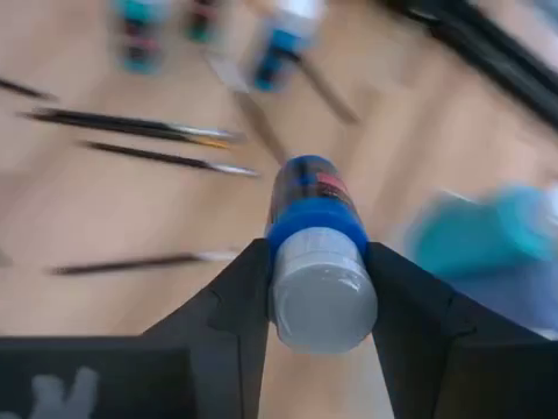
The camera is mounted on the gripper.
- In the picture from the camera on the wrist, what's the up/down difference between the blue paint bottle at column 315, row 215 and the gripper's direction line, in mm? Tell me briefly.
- Around 19 mm up, I think.
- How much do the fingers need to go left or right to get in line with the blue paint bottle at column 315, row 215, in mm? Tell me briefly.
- Close to 3 mm left.
